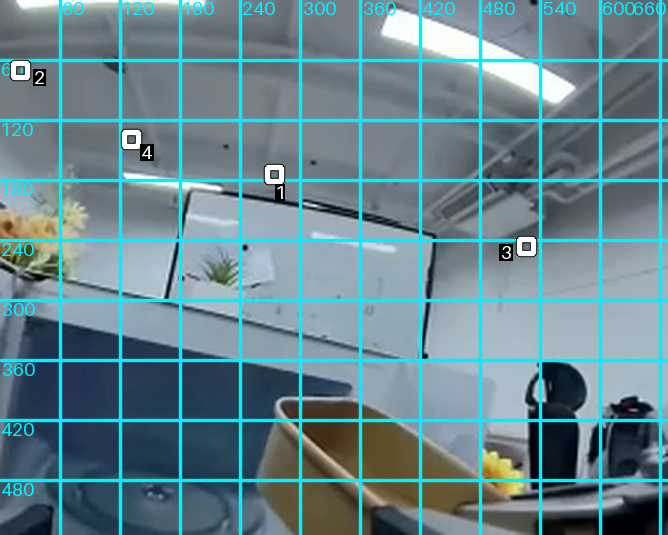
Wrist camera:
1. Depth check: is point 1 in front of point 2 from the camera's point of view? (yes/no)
no
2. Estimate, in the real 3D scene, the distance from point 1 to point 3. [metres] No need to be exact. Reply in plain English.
About 3.1 m apart.
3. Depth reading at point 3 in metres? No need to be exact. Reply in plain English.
Around 4.4 m.
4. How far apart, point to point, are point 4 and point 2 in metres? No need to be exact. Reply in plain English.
My estimate is 1.6 m.
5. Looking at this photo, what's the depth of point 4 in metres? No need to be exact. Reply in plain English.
Roughly 4.1 m from the viewpoint.
